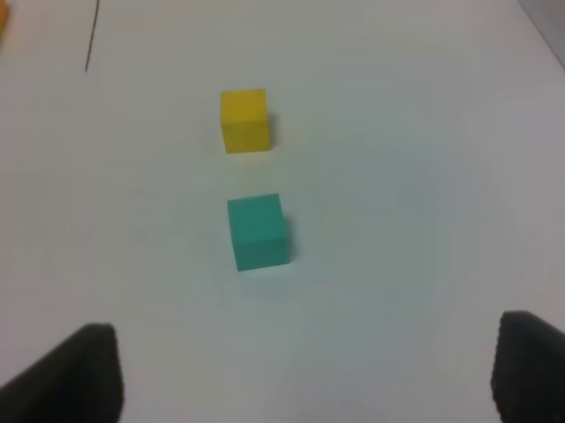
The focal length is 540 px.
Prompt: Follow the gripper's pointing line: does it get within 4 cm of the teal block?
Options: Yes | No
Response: No

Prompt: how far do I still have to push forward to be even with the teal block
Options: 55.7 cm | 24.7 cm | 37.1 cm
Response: 24.7 cm

